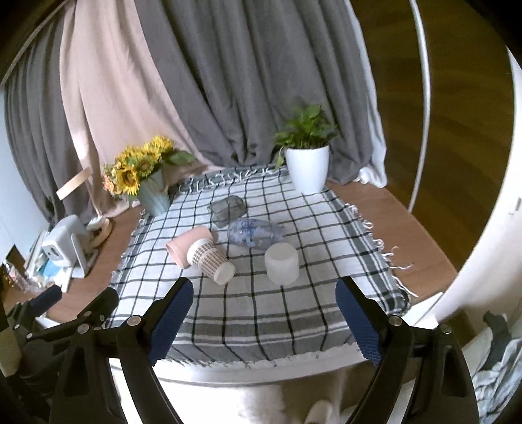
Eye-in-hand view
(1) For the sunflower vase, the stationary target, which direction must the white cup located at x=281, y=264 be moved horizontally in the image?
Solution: left
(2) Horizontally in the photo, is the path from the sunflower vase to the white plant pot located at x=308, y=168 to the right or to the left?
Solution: right
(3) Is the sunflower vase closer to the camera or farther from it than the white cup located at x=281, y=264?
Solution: farther
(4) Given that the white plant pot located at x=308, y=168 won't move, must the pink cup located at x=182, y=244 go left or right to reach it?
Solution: right
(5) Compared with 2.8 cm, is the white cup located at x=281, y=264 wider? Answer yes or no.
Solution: yes
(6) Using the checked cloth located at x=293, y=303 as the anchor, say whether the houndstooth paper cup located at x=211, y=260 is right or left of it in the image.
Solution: left
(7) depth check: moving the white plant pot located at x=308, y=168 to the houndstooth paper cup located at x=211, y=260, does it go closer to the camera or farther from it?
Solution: closer
